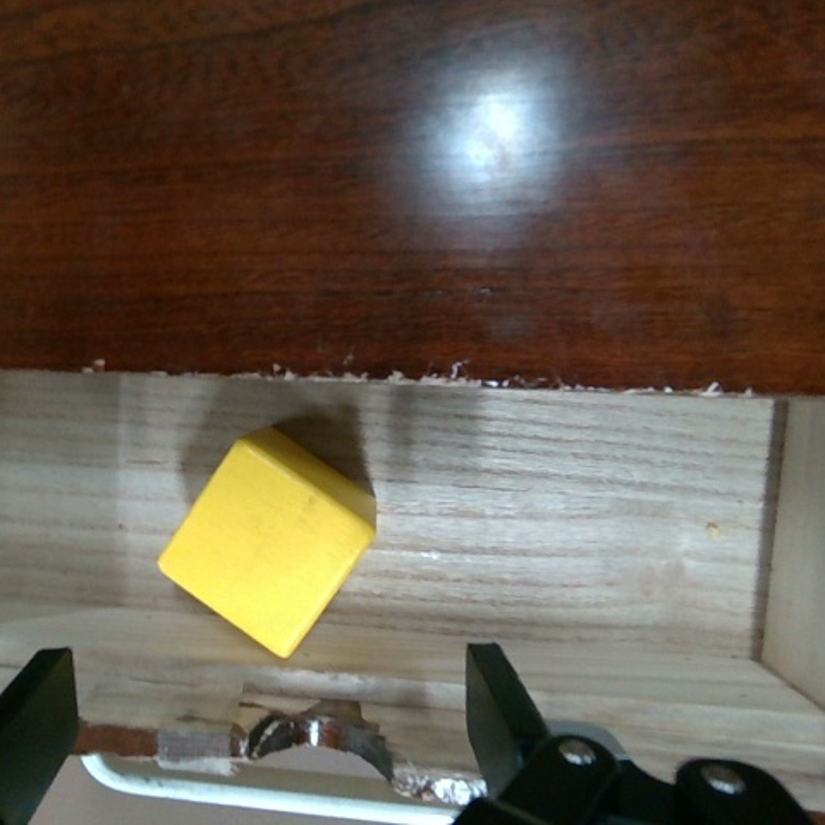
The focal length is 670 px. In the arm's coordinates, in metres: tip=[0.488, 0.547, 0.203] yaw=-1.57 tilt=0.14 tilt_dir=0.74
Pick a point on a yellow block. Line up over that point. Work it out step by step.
Yellow block: at (279, 528)
Spot straight below the gripper: (289, 614)
Gap right in the picture ≈ -0.002 m
Gap up in the picture ≈ 0.025 m
Picture right, in the arm's axes = (cos(yaw), sin(yaw)) = (cos(-1.57), sin(-1.57)) = (0.001, -1.000)
Picture up, in the arm's axes = (-sin(yaw), cos(yaw)) = (1.000, 0.001)
Move = gap right × picture right + gap up × picture up = -0.002 × (0.001, -1.000) + 0.025 × (1.000, 0.001) = (0.025, 0.002) m
Target = tip + move = (0.488, 0.547) + (0.025, 0.002) = (0.513, 0.549) m
Distance to move = √(0.025² + 0.002²) = 0.025 m
Lined up before the move (within 0.02 m)? 0.025 ≥ 0.02, so no
